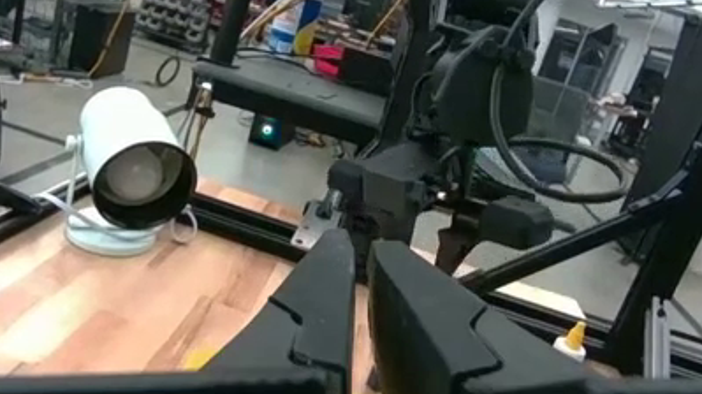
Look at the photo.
**Which has more distance from the camera: point <498, 357> or point <106, 387>?**
point <498, 357>

**Find the depth of point <264, 359>. Answer in inches.**
2.4 in

**Say how far point <472, 393> is from point <475, 328>. Answer in inches.**
0.4 in

**the camera and point <472, 393> less than 1.8 in apart?**
no

